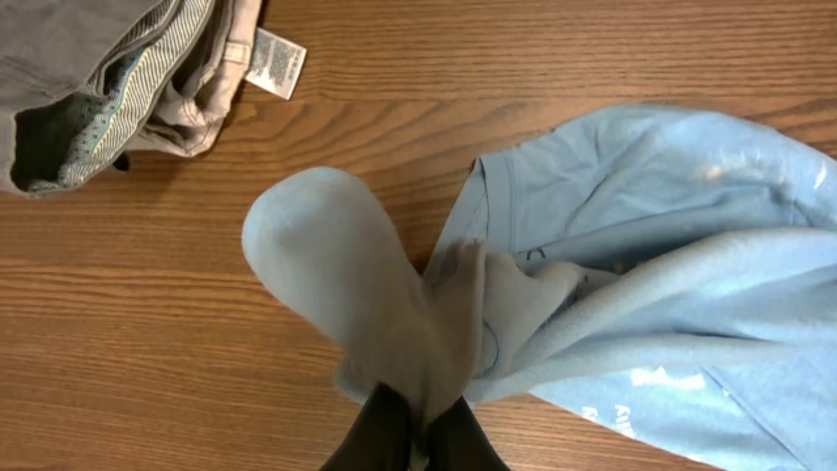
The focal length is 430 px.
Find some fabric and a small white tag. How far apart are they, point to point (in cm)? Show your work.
Fabric: at (651, 216), depth: about 26.8 cm
Small white tag: at (277, 59), depth: about 29.2 cm
Gap in the image plane: about 26.8 cm
Depth gap = 29.2 - 26.8 = 2.4 cm
Straight-line distance = sqrt(gap in the image plane^2 + depth gap^2) = sqrt(26.8^2 + 2.4^2) = 26.9 cm
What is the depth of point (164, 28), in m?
0.242
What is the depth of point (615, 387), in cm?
27.6
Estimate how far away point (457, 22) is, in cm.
27.9
